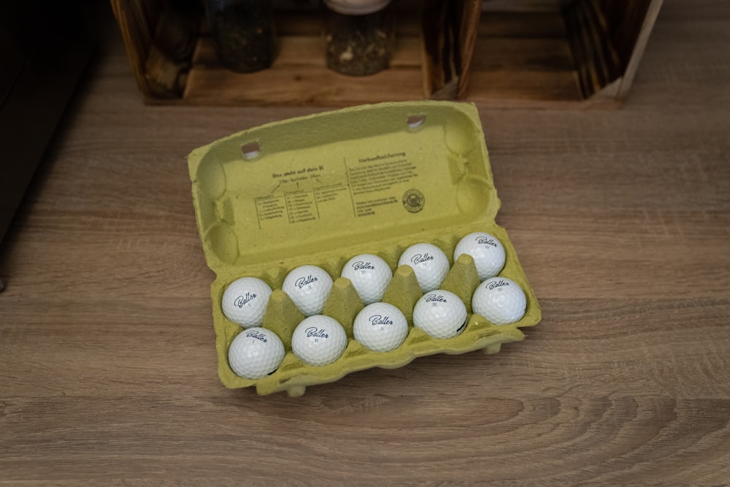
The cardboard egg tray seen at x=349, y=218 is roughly 0.26 m across.
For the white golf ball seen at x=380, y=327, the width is 0.04 m.
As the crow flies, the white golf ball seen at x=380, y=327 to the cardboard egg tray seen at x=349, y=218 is 0.13 m.
